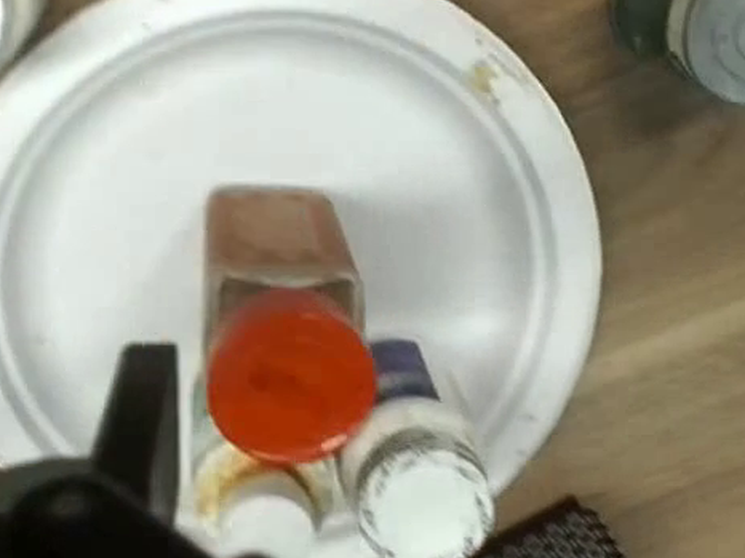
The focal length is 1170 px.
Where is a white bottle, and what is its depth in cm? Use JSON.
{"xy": [416, 483], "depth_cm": 33.3}
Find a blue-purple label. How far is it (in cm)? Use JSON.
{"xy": [402, 363], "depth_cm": 37.9}
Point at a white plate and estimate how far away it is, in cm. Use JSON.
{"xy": [274, 71], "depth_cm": 37.6}
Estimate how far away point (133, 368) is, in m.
0.148
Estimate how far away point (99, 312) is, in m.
0.400
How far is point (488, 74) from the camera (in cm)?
36.3
